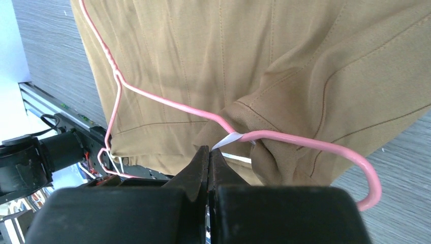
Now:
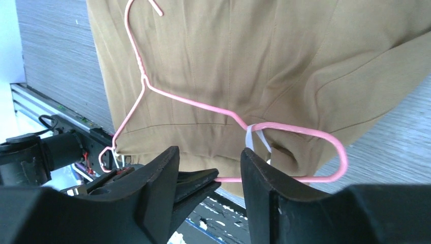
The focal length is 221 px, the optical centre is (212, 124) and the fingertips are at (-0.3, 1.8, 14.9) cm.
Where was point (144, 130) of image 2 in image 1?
[137, 130]
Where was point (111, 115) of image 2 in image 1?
[104, 113]
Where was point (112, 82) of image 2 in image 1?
[101, 77]
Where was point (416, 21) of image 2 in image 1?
out of view
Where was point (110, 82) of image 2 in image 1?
[99, 77]
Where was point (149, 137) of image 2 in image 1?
[143, 137]
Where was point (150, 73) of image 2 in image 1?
[137, 65]
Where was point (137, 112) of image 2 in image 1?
[127, 110]
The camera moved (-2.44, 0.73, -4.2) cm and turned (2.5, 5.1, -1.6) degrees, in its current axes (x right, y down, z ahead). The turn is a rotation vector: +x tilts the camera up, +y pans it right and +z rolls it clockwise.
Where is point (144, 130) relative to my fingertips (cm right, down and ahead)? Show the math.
Match in image 1: (137, 130)
Lens distortion: small
Without the rotation = (137, 130) rotated by (-2.5, -5.1, 1.6) degrees = (114, 138)
Shift in x = 114 - 144 = -30 px
Pixels from centre = 114 - 212 = -98 px
Depth = (focal length * move right - pixels from centre * move ahead) / shift = (221 * (-2.44) - (-98) * (-4.2)) / (-30) = (-539.24 - 411.6) / (-30) = -950.84 / (-30) = 31.7 cm
Right of the camera = (x - centre x) * depth / focal length = (144 - 212) * 31.7 / 221 = -9.8 cm
Down from the camera = (y - centre y) * depth / focal length = (130 - 124) * 31.7 / 221 = 0.9 cm
Offset = (right, down, depth) - fingertips = (-9.8, 0.9, 31.7) - (-0.3, 1.8, 14.9) = (-9.5, -0.9, 16.8) cm
Between the fingers? no
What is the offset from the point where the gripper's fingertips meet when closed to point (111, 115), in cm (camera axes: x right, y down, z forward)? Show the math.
Match in image 1: (104, 113)
Lens distortion: small
Without the rotation = (104, 113) rotated by (-2.5, -5.1, 1.6) degrees = (79, 119)
Shift in x = 79 - 111 = -32 px
Pixels from centre = 79 - 212 = -133 px
Depth = (focal length * move right - pixels from centre * move ahead) / shift = (221 * (-2.44) - (-133) * (-4.2)) / (-32) = (-539.24 - 558.6) / (-32) = -1097.84 / (-32) = 34.3 cm
Right of the camera ≈ -16.0 cm
Down from the camera ≈ -1.4 cm
Offset = (right, down, depth) - fingertips = (-16.0, -1.4, 34.3) - (-0.3, 1.8, 14.9) = (-15.7, -3.2, 19.4) cm
Between the fingers? no
